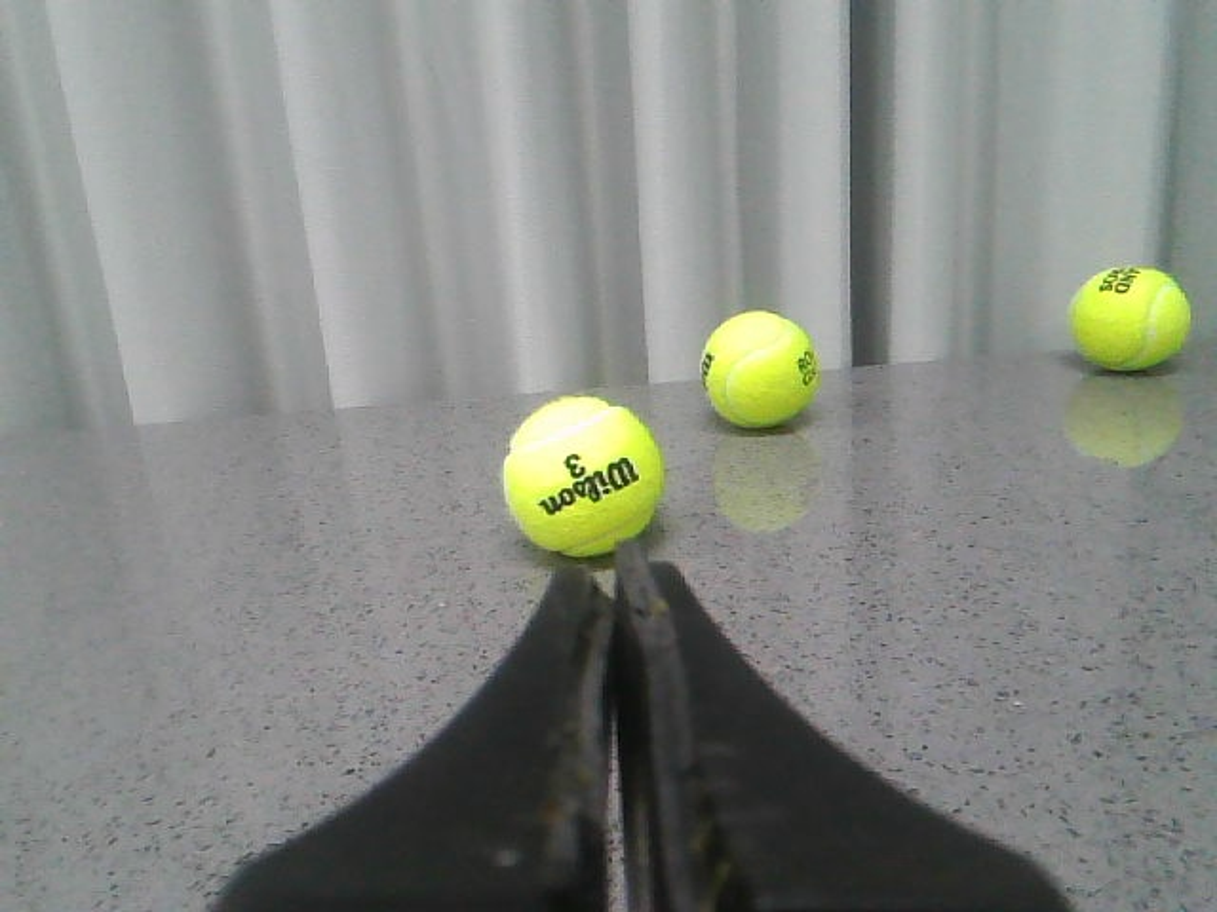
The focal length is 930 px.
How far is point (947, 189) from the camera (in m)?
0.645
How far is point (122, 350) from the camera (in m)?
0.648
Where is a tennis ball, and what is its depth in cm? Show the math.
Position in the image: (584, 464)
Edges: (502, 476), (662, 476)
Size in the image = 662 - 502 = 160 px
Physical size ≈ 6.7 cm
Depth = focal length · physical size / size in the image = 930 · 6.7 / 160 = 38.9 cm
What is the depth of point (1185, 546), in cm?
36.7
